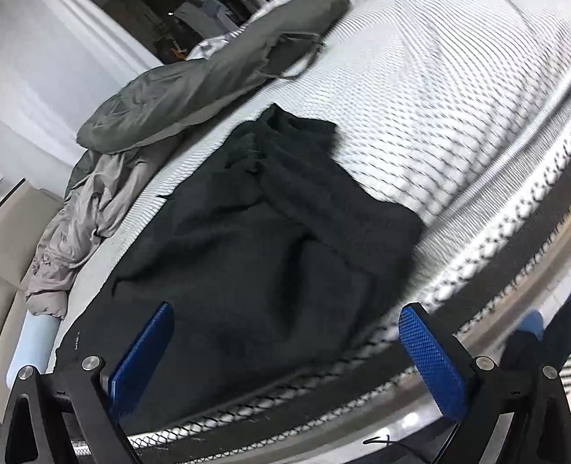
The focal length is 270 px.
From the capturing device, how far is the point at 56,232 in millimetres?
965

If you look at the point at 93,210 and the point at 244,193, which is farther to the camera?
the point at 93,210

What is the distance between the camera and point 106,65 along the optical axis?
153.2 cm

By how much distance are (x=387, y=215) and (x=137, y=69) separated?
2.340 m

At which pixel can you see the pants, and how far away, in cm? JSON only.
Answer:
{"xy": [274, 234], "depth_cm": 18.6}

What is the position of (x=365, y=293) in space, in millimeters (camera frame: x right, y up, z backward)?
(48, -37, -157)

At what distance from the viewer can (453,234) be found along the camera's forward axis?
192 mm

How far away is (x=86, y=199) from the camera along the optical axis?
32.55 inches

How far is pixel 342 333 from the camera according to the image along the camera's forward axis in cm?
14.8

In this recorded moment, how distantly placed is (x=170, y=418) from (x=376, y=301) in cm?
21.9

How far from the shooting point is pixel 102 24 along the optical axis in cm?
129.8

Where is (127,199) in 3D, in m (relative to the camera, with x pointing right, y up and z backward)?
(-0.552, 0.110, -0.828)

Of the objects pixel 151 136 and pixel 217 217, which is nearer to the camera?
pixel 217 217

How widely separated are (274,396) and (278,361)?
90 millimetres

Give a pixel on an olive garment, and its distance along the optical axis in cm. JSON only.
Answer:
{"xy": [194, 93], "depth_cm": 61.8}

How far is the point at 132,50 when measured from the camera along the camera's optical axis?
5.115 feet

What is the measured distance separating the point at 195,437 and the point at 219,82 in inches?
28.64

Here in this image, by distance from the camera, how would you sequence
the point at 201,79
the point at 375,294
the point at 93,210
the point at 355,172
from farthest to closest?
the point at 93,210 → the point at 201,79 → the point at 355,172 → the point at 375,294

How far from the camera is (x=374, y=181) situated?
0.695 feet
